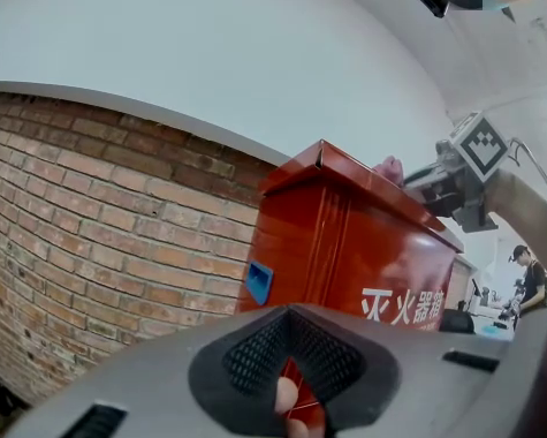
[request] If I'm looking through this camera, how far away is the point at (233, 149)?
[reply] 0.536 metres
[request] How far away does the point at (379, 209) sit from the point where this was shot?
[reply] 0.139 metres
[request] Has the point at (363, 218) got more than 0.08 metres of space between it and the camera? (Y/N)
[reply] Y
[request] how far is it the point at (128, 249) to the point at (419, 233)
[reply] 0.632 metres
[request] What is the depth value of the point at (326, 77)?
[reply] 0.513 metres
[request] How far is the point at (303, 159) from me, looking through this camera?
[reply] 0.133 metres
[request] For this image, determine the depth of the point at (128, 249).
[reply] 0.413 metres
